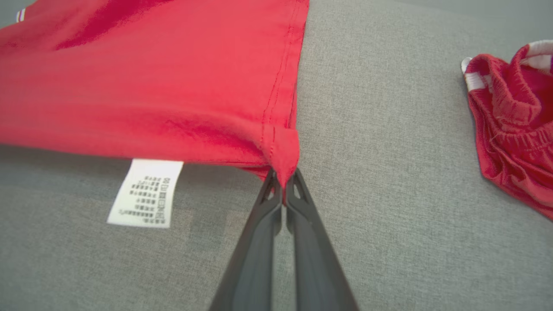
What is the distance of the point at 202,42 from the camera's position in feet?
0.759

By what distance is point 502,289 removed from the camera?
0.144 m

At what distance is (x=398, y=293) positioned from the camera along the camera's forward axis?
0.481 ft

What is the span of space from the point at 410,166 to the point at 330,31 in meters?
0.181

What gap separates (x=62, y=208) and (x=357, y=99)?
0.284 metres

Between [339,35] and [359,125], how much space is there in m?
0.126

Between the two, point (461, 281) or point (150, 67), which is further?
point (150, 67)

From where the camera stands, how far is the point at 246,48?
0.738 feet

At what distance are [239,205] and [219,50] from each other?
16.4cm

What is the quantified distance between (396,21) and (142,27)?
0.316 meters

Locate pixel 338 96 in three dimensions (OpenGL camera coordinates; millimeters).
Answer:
(61, 58, -210)

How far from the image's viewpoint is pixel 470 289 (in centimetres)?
14.6

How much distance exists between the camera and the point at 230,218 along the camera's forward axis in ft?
0.548

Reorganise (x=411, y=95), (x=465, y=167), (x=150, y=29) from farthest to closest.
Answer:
(x=150, y=29) → (x=411, y=95) → (x=465, y=167)

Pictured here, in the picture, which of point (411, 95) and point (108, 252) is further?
point (411, 95)

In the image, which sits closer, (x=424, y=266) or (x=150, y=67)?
(x=424, y=266)

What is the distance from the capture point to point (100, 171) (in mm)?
184

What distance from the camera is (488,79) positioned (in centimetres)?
19.5

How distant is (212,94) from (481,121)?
0.250m

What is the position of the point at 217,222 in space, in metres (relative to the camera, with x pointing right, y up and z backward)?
(-0.046, -0.053, -0.166)

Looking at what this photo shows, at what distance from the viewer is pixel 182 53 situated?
0.225 meters

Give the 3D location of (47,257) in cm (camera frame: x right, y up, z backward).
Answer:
(-19.0, -8.6, -16.5)

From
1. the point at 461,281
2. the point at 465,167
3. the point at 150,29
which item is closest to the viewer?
the point at 461,281
